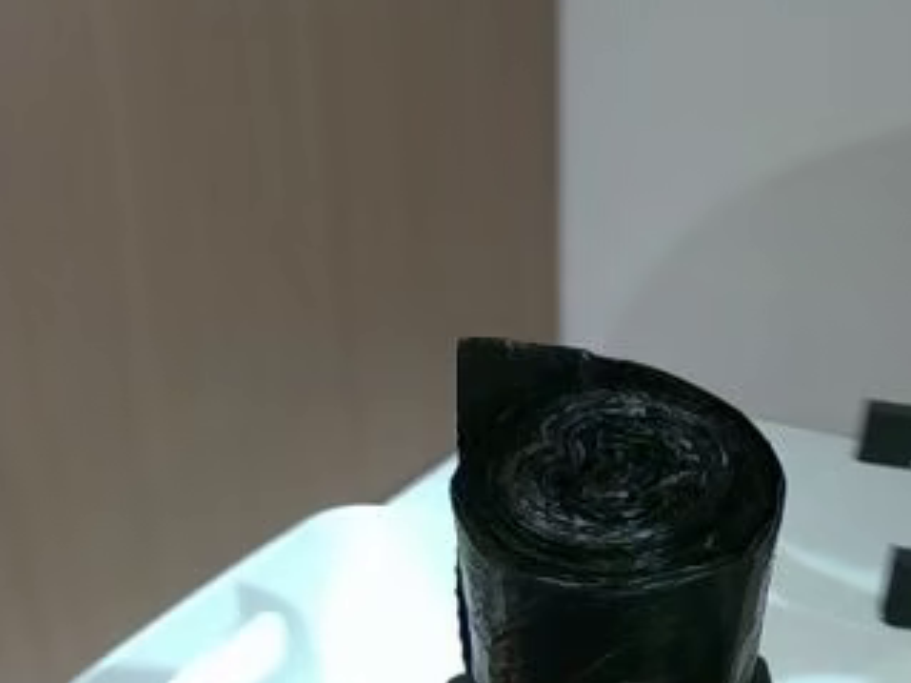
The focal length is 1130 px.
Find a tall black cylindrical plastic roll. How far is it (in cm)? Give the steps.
Location: (612, 492)
Edge pixels: (465, 639), (756, 652)
Size in pixels = √((756 - 465)² + (652 - 639)²) = 291 px
Real size ≈ 4.2 cm
Depth = focal length · real size / size in pixels = 1130 · 4.2 / 291 = 16.3 cm
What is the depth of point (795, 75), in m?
0.824
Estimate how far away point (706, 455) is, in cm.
16.2
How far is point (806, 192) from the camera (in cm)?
84.6
